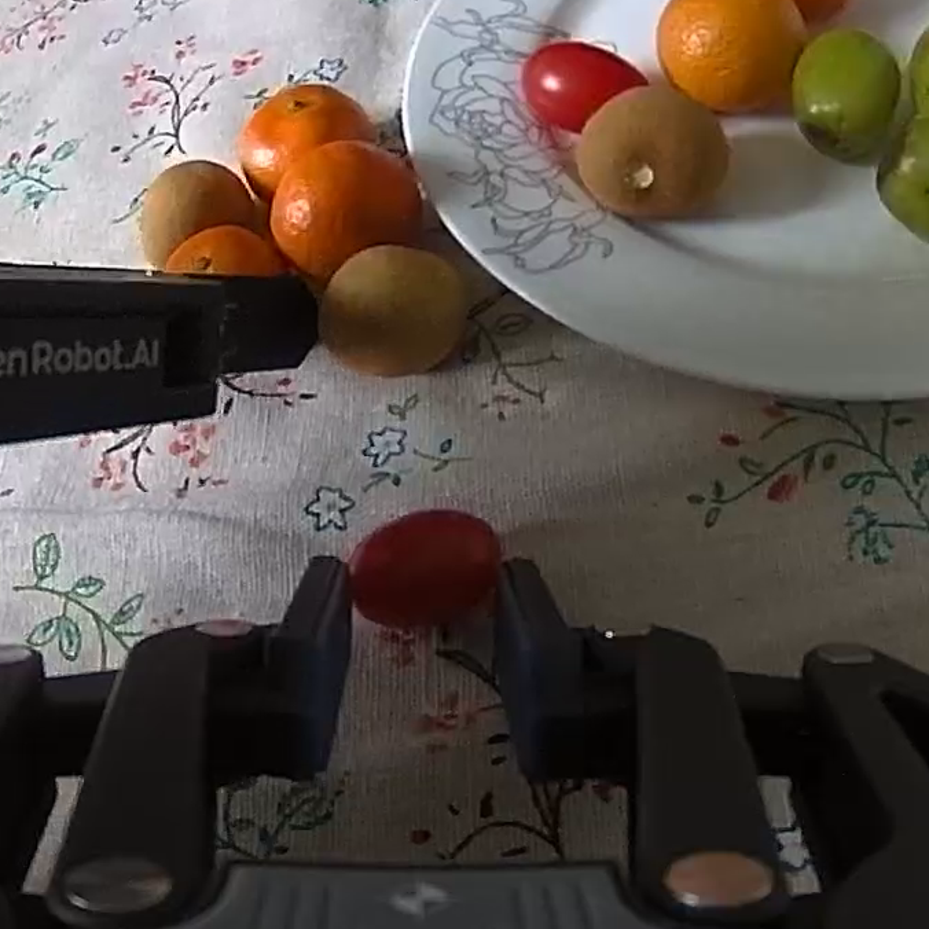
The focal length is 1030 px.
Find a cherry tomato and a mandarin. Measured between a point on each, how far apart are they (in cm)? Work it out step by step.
Cherry tomato: pixel (571, 79), depth ≈ 22.1 cm
Mandarin: pixel (731, 36), depth ≈ 20.9 cm
Offset in the image plane ≈ 3.5 cm
Depth offset = 22.1 − 20.9 = 1.2 cm
Straight-line distance = √(offset in the image plane² + depth offset²) = √(3.5² + 1.2²) = 3.7 cm
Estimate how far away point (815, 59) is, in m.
0.202
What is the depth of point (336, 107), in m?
0.238
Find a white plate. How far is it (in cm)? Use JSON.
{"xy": [792, 290], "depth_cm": 18.6}
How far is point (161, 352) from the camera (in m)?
0.126
